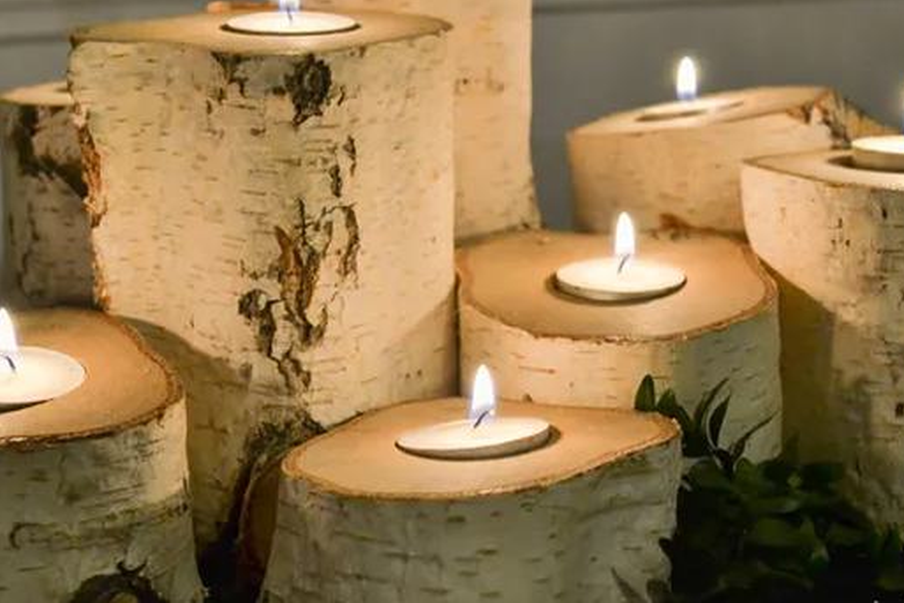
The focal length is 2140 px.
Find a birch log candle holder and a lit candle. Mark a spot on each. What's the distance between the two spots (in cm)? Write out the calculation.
Birch log candle holder: at (277, 224), depth: about 56.5 cm
Lit candle: at (478, 431), depth: about 53.9 cm
Offset across the image: about 7.3 cm
Depth offset = 56.5 - 53.9 = 2.6 cm
Distance = sqrt(offset across the image^2 + depth offset^2) = sqrt(7.3^2 + 2.6^2) = 7.7 cm
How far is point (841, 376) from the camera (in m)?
0.603
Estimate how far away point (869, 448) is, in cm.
60.0
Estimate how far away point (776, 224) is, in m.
0.613
